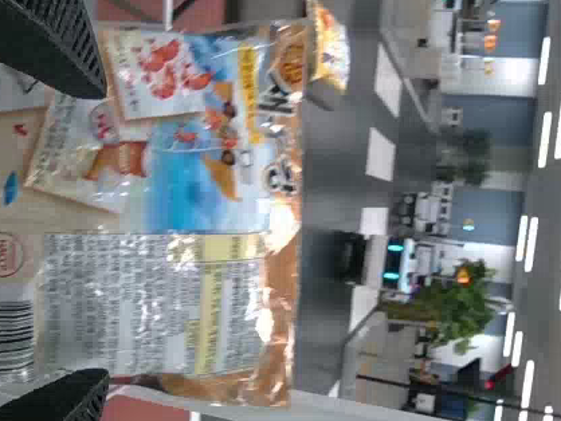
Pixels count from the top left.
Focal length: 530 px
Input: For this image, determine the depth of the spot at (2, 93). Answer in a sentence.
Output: The camera is separated from the spot at (2, 93) by 18.8 centimetres.
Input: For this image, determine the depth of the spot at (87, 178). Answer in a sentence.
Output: The camera is separated from the spot at (87, 178) by 18.9 centimetres.
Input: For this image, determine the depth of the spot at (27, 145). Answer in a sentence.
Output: The camera is separated from the spot at (27, 145) by 18.7 centimetres.
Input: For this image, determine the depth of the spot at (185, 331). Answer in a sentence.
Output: The camera is separated from the spot at (185, 331) by 20.8 centimetres.
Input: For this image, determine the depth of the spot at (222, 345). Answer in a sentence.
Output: The camera is separated from the spot at (222, 345) by 21.6 centimetres.
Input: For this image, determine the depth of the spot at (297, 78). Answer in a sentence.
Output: The camera is separated from the spot at (297, 78) by 23.6 centimetres.
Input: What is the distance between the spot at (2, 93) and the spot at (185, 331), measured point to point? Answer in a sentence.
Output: distance from the spot at (2, 93) to the spot at (185, 331) is roughly 10.7 centimetres
